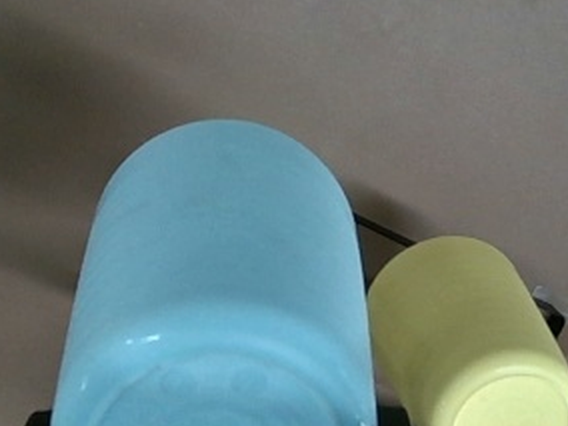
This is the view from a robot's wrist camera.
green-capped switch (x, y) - Not visible.
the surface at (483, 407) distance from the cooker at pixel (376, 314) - Not in the image.
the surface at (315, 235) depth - 175 millimeters.
